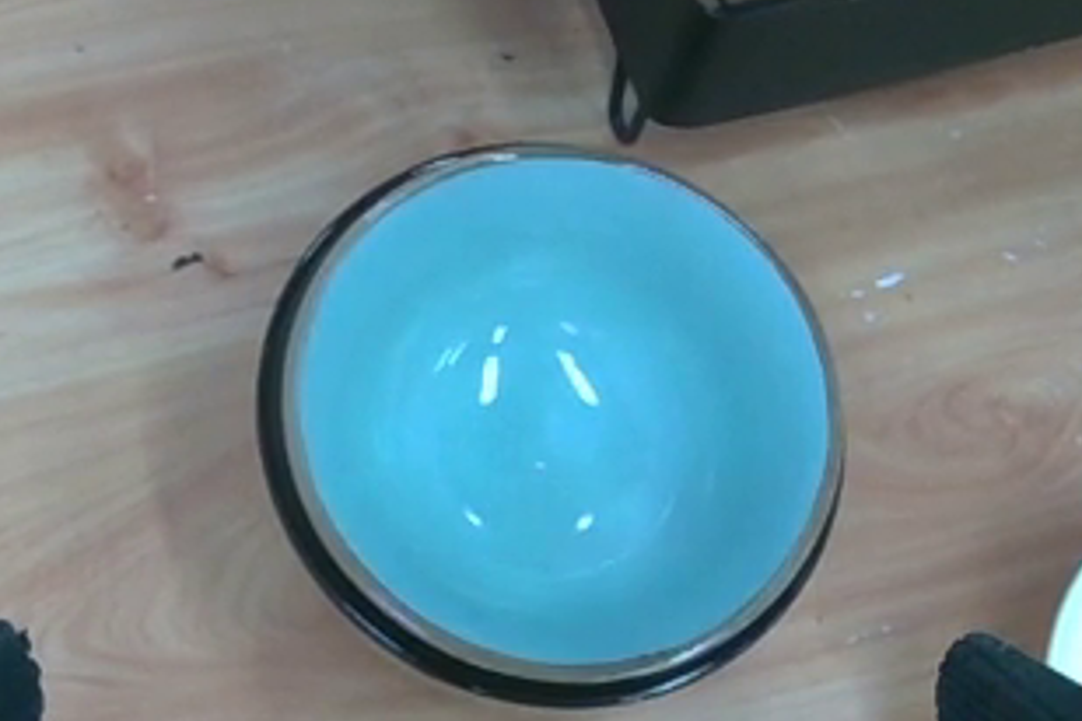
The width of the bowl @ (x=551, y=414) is one hundred twenty-five millimetres.
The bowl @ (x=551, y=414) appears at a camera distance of three hundred sixty-two millimetres.
